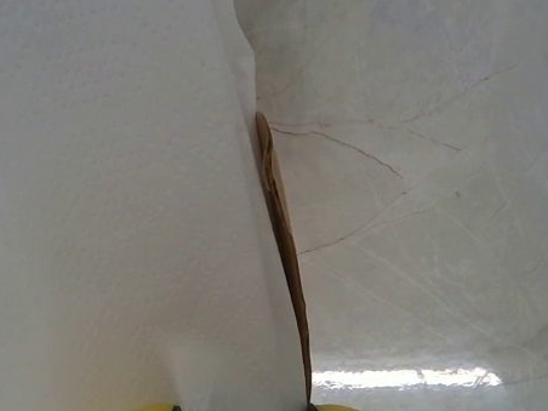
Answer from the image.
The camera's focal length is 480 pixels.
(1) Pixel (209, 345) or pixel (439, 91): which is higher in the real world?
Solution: pixel (209, 345)
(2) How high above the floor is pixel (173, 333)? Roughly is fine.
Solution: 42mm
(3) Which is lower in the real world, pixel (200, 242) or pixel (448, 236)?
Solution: pixel (448, 236)
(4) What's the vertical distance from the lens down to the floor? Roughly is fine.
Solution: 134mm
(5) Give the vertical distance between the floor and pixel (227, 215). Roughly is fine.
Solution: 37mm
